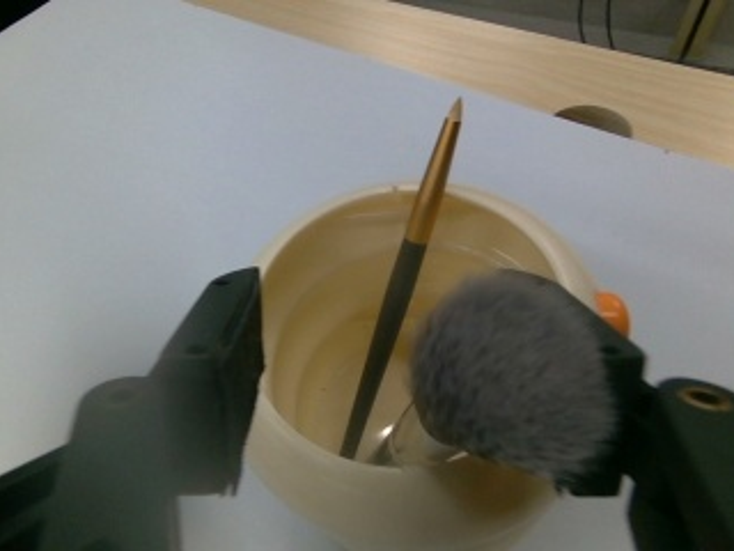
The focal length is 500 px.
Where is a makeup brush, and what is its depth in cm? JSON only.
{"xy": [512, 396], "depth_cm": 7.6}
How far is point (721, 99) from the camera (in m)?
0.301
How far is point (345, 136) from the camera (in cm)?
31.4
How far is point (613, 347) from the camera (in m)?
0.075
